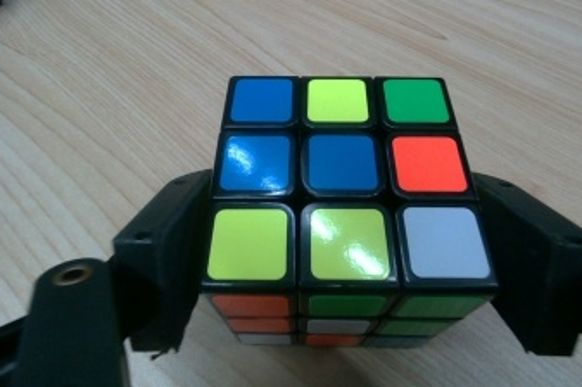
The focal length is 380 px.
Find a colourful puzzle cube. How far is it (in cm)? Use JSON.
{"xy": [347, 261], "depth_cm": 6.3}
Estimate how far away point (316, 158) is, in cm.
7.6
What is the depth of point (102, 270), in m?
0.06
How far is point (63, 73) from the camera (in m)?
0.18
